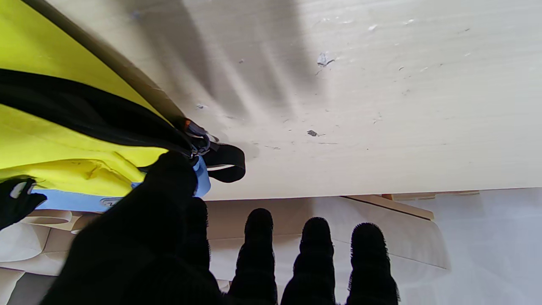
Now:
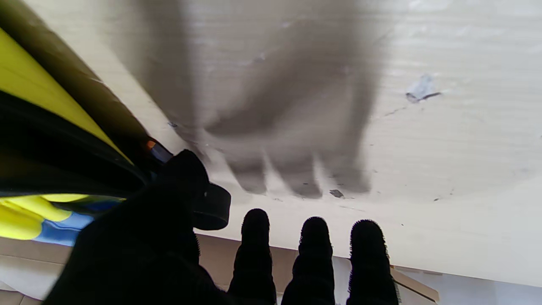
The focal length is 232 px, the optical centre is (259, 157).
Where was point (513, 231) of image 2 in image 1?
[442, 137]
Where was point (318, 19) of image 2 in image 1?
[263, 40]
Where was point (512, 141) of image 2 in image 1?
[387, 76]
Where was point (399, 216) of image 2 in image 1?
[361, 142]
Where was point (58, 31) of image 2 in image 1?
[139, 67]
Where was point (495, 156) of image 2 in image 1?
[385, 86]
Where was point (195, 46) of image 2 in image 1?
[209, 61]
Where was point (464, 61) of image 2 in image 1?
[334, 44]
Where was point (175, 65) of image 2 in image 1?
[200, 72]
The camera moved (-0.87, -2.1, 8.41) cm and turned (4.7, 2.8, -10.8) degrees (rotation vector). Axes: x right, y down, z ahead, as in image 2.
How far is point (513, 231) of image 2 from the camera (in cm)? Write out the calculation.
In image 1: (442, 137)
Lens distortion: too large to triangulate
Estimated depth: about 16.9 cm
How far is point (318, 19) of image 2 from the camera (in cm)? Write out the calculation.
In image 1: (263, 40)
Lens distortion: small
Corrected for the turn = (263, 40) rotated by (-4.7, -2.8, 10.8) degrees = (271, 65)
Shift in x = 271 - 318 = -47 px
Pixels from centre = 271 - 259 = 12 px
Depth = (focal length * move right - pixels from centre * move ahead) / shift = (232 * (-0.87) - 12 * 8.41) / (-47) = (-201.84 - 100.92) / (-47) = -302.76 / (-47) = 6.4 cm
